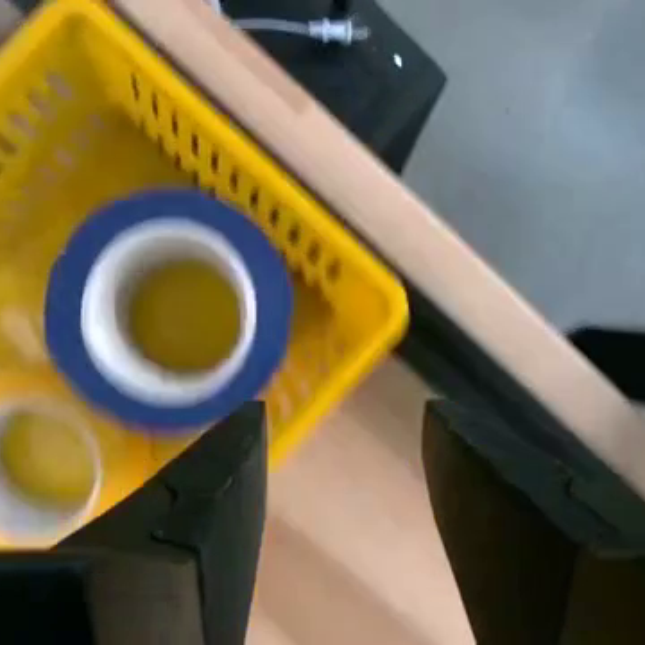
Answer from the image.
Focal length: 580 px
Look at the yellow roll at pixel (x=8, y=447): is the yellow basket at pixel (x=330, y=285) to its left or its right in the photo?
right

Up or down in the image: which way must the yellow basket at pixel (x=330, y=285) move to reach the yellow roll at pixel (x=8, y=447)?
down

